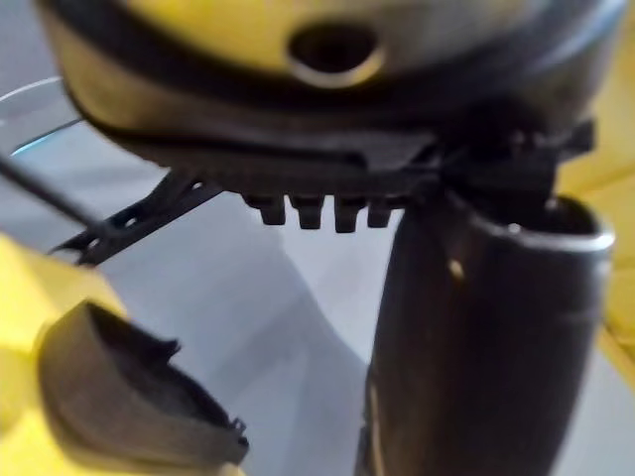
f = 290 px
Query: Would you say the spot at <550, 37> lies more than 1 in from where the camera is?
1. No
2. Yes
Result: 2. Yes
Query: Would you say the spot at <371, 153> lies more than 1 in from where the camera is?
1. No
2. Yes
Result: 2. Yes
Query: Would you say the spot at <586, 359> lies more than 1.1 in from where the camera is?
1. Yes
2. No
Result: 1. Yes
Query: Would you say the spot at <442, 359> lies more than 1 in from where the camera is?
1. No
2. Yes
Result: 2. Yes
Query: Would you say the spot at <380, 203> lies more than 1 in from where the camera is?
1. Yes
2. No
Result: 1. Yes
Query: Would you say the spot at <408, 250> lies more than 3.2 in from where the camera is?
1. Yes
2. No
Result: 2. No
